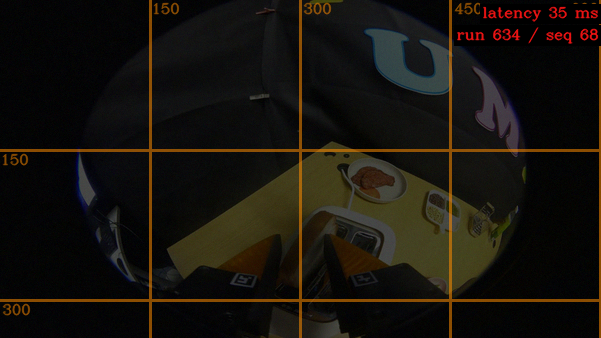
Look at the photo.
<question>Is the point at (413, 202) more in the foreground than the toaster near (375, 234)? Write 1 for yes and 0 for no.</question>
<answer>0</answer>
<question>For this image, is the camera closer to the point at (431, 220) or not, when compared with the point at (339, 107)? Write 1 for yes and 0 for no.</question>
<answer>1</answer>
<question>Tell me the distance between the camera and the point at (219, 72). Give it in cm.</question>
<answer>40.8 cm.</answer>
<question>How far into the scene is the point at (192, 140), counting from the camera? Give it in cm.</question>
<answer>48.1 cm.</answer>
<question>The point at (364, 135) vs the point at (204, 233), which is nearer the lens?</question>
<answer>The point at (204, 233).</answer>
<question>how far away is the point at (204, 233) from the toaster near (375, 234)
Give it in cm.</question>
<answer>38.4 cm.</answer>
